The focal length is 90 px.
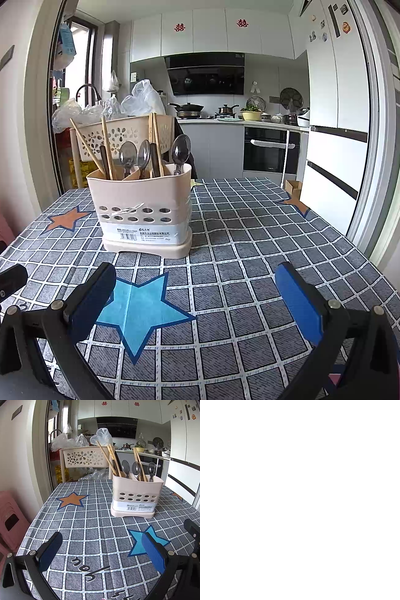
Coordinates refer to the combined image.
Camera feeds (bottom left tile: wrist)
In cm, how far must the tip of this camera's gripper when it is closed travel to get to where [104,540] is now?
11.2

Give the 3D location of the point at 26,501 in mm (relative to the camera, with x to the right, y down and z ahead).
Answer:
(-677, 1, 683)

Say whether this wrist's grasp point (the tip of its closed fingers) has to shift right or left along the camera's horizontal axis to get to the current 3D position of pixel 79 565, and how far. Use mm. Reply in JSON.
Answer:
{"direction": "left", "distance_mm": 45}

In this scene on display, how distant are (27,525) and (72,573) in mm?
944

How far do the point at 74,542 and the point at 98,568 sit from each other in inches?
3.64

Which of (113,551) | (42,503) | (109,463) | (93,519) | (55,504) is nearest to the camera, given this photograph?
(113,551)

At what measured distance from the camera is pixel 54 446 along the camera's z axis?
18.97 inches

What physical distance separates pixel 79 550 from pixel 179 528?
12.76 inches

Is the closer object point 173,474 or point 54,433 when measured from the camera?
point 173,474

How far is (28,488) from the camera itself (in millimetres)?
602

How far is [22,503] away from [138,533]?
3.269ft

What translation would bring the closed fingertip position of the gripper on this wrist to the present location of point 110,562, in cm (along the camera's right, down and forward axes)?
(2.0, 8.9, 4.0)

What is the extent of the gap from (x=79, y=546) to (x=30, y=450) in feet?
2.18

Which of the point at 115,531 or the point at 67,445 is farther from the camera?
the point at 67,445

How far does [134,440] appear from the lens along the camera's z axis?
1.89 metres

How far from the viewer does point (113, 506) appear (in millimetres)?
304

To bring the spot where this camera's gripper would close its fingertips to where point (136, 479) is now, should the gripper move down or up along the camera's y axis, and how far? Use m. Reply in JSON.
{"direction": "up", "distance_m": 0.109}

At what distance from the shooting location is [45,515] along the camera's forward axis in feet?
1.02

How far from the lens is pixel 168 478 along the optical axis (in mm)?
1230

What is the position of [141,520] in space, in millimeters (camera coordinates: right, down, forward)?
(135, 66, 282)

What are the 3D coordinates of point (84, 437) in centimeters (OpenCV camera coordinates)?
(-13.4, -52.7, 66.8)

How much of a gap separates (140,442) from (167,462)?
87.2cm

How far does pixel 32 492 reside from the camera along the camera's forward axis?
0.61m

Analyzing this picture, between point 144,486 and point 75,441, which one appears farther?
point 75,441

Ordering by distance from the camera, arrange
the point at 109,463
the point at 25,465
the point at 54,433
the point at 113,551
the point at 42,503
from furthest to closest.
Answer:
the point at 54,433 → the point at 42,503 → the point at 25,465 → the point at 109,463 → the point at 113,551

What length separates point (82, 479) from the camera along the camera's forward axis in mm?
666

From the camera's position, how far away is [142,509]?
0.913 ft
